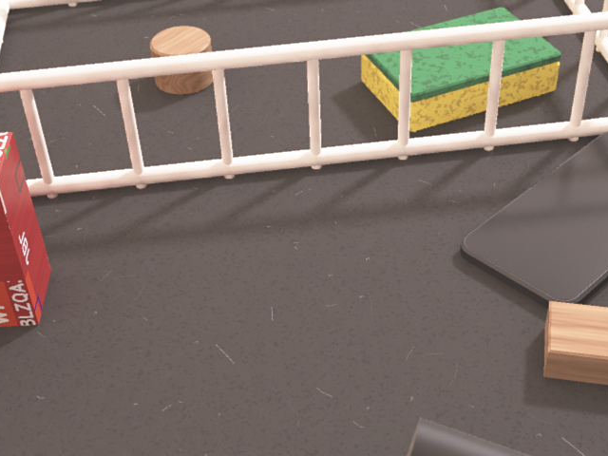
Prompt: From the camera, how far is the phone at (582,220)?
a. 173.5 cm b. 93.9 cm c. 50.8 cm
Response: c. 50.8 cm

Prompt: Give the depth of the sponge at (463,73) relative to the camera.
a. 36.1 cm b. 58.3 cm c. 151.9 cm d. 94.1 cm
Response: b. 58.3 cm

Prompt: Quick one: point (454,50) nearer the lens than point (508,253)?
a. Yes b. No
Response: b. No

